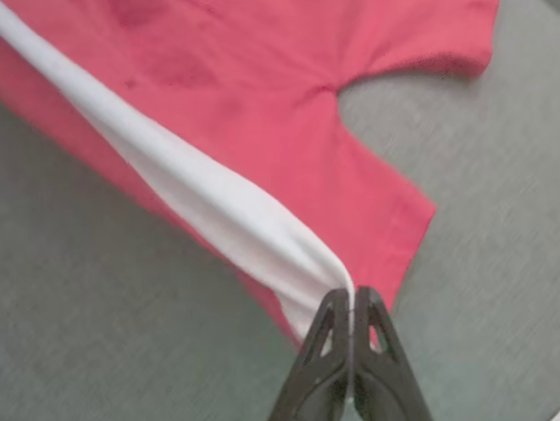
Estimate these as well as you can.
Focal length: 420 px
| measured depth of the surface at (36, 327) (mm) | 201 |
| the garment near (244, 47) depth from viewpoint (mm) | 249 |
| estimated depth of the surface at (537, 328) (mm) | 191 |
| the surface at (91, 322) camera depth (mm) | 199 |
| the garment near (244, 47) → the surface at (113, 230) length (mm) | 121 |
| the surface at (211, 64) camera distance (mm) | 238 |
| camera-to-surface at (12, 391) distance (mm) | 193 |
